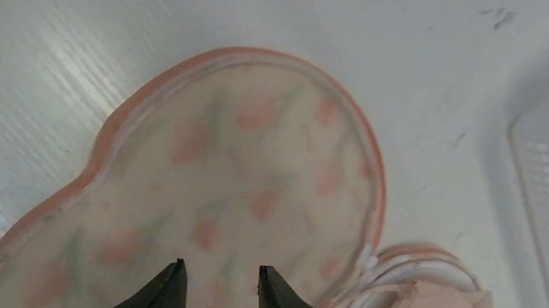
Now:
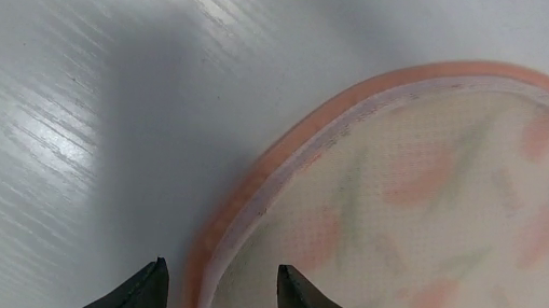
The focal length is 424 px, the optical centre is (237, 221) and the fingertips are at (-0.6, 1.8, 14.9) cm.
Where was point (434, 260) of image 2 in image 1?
[264, 175]
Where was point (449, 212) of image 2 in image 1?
[273, 143]
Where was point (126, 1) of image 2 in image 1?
out of view
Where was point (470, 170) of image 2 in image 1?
[286, 118]
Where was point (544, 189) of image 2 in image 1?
[330, 144]
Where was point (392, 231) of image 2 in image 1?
[238, 146]
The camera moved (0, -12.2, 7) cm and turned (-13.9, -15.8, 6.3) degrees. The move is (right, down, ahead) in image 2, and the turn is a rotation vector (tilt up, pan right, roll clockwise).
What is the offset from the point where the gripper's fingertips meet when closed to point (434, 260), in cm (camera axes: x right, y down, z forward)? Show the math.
In image 1: (264, 175)
Lens distortion: small
Without the rotation = (264, 175) rotated by (13.9, 15.8, -6.3) degrees = (380, 49)
Shift in y = 49 - 260 = -211 px
Pixels from centre = 49 - 221 = -172 px
Depth = (focal length · move down - pixels from centre · move ahead) / shift = (424 · (-12.2) - (-172) · 7) / (-211) = (-5172.8 - (-1204)) / (-211) = -3968.8 / (-211) = 18.8 cm
Right of the camera = (x - centre x) · depth / focal length = (434 - 237) · 18.8 / 424 = 8.7 cm
Down from the camera = (y - centre y) · depth / focal length = (260 - 221) · 18.8 / 424 = 1.7 cm
Offset = (right, down, depth) - fingertips = (8.7, 1.7, 18.8) - (-0.6, 1.8, 14.9) = (9.3, -0.1, 3.9) cm
Between the fingers? no
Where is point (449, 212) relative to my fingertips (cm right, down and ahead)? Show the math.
In image 1: (273, 143)
Lens distortion: small
Without the rotation = (273, 143) rotated by (13.9, 15.8, -6.3) degrees = (389, 8)
Shift in y = 8 - 212 = -204 px
Pixels from centre = 8 - 221 = -213 px
Depth = (focal length · move down - pixels from centre · move ahead) / shift = (424 · (-12.2) - (-213) · 7) / (-204) = (-5172.8 - (-1491)) / (-204) = -3681.8 / (-204) = 18.0 cm
Right of the camera = (x - centre x) · depth / focal length = (449 - 237) · 18.0 / 424 = 9.0 cm
Down from the camera = (y - centre y) · depth / focal length = (212 - 221) · 18.0 / 424 = -0.4 cm
Offset = (right, down, depth) - fingertips = (9.0, -0.4, 18.0) - (-0.6, 1.8, 14.9) = (9.6, -2.2, 3.1) cm
Between the fingers? no
